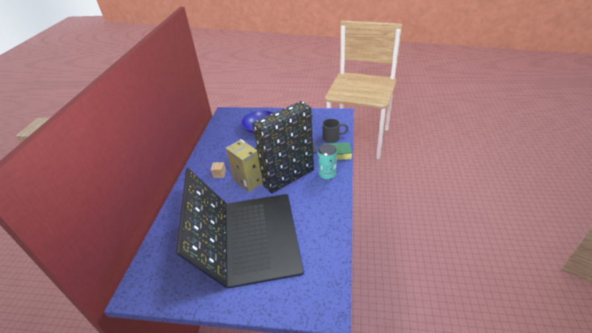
Q1. what is the distance from camera to the can at [327, 161] minus the distance to the point at [269, 271]
1. 0.24 metres 2. 0.15 metres
A1. 1. 0.24 metres

Q2. In terms of distance from the camera, does the cube at [218, 170] exceed the point at [6, 279]?
1. No 2. Yes
A2. 1. No

Q3. For my depth test, please say which of the box at [285, 145] and the point at [431, 176] is the farther object.
1. the box at [285, 145] 2. the point at [431, 176]
A3. 2. the point at [431, 176]

Q4. how about the point at [217, 215], is it farther than 2 metres from the camera
1. Yes 2. No
A4. 2. No

Q5. I want to know how far the point at [246, 172] is from the camera.
1. 0.56 metres 2. 0.83 metres 3. 0.37 metres 4. 1.25 metres
A5. 4. 1.25 metres

